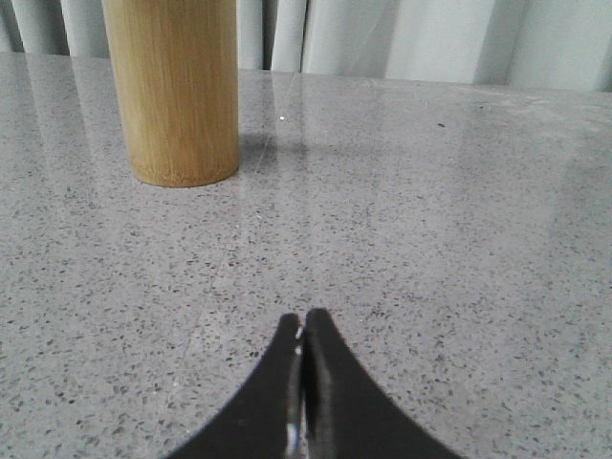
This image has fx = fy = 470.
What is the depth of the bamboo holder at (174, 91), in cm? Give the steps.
True size ≈ 7.8 cm
Edges: (116, 93), (237, 93)
Size in the image = 237 - 116 = 121 px
Distance from the camera = focal length × true size / size in the image = 470 × 7.8 / 121 = 30.3 cm
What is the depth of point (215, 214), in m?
0.298
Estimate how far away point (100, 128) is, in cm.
42.0
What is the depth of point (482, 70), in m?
0.634
